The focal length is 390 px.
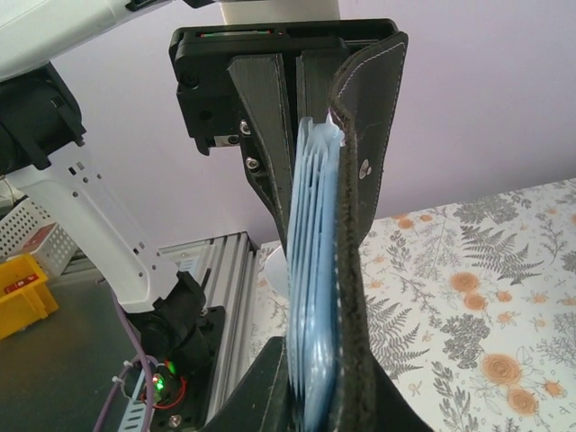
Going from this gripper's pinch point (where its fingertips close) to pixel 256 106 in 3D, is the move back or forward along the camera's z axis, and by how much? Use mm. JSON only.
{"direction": "forward", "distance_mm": 51}

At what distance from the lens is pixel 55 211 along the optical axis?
39.5cm

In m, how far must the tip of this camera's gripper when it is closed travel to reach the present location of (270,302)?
0.55

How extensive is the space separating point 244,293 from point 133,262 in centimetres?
27.0

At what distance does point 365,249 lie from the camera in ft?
2.21

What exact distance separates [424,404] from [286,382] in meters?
0.43

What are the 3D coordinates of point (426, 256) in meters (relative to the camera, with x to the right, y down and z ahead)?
(0.227, 0.066, 0.620)

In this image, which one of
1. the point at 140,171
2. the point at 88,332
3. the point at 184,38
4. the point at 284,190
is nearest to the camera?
the point at 284,190

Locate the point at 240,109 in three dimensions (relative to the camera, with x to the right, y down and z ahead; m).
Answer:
(-0.018, -0.041, 0.150)

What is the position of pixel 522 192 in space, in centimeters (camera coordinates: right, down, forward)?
(43.5, -4.4, 68.7)

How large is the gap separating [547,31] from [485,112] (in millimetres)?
149

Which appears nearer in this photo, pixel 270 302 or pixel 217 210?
pixel 270 302

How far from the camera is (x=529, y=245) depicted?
0.58 meters

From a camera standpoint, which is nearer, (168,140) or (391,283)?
(391,283)

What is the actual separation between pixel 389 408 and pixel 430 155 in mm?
715

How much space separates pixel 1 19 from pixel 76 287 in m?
0.63

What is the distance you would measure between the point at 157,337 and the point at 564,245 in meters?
0.59

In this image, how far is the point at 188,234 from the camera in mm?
829

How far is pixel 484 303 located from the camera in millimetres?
513

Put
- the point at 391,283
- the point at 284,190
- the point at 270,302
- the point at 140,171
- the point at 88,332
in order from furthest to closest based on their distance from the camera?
the point at 140,171 > the point at 88,332 > the point at 270,302 > the point at 391,283 > the point at 284,190

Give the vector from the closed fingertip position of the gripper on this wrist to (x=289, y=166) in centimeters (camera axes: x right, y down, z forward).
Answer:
(-0.8, -5.2, 4.4)

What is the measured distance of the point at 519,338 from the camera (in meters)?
0.46

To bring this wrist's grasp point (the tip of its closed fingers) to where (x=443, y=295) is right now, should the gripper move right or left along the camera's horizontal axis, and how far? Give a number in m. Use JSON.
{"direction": "right", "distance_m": 0.217}

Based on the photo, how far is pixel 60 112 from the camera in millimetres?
380

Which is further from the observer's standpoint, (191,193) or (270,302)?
(191,193)

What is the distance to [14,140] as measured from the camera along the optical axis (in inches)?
13.74

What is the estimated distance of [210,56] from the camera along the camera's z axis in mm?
157
